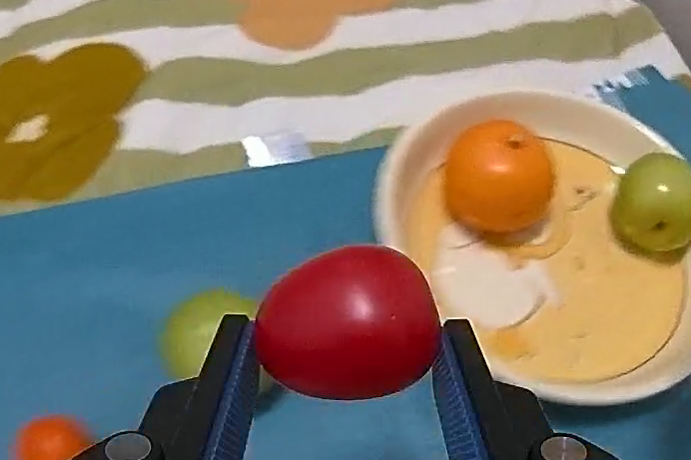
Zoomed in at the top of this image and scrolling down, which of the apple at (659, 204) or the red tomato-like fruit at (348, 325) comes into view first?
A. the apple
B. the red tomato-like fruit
A. the apple
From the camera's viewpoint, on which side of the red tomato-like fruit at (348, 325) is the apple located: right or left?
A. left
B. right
B. right
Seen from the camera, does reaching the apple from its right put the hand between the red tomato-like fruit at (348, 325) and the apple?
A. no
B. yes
A. no
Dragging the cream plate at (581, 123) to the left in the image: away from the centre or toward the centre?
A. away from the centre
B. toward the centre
B. toward the centre
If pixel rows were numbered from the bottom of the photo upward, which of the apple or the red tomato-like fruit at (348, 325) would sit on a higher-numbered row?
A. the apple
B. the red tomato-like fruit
A. the apple
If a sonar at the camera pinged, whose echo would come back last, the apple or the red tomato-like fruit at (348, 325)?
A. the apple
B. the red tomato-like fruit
A. the apple
